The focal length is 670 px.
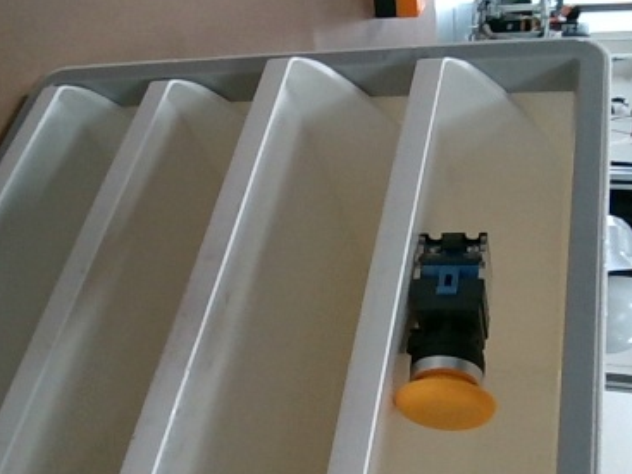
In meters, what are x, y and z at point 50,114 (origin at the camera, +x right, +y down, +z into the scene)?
(-0.134, -0.062, 0.348)

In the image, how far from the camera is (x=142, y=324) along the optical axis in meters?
0.281

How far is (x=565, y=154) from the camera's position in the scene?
26.8 cm

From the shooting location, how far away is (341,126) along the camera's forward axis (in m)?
0.303

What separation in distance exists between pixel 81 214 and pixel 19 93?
7.5 cm

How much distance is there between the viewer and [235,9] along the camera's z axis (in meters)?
0.572

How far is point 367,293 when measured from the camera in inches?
8.89

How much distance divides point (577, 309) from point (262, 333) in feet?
0.382

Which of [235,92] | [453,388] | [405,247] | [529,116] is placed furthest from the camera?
[235,92]

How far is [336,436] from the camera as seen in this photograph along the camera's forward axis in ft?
0.664

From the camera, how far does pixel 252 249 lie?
26.5cm

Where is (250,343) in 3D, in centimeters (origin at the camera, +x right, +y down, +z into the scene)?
(-2.5, 4.1, 25.4)

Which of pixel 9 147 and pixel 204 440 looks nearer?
pixel 204 440

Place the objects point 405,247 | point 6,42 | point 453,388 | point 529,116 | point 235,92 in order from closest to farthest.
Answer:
point 453,388
point 405,247
point 529,116
point 235,92
point 6,42

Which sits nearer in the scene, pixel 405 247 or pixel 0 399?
pixel 405 247

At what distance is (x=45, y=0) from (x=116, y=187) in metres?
0.141

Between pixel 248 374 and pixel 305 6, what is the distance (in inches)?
21.73

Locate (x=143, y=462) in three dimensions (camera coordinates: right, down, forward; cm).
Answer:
(-5.6, 7.3, 21.4)

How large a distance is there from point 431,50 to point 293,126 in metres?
0.067

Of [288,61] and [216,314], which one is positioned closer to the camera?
[216,314]

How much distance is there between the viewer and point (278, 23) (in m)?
0.652

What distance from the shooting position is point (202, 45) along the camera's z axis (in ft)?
1.716

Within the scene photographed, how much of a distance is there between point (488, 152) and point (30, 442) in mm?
213
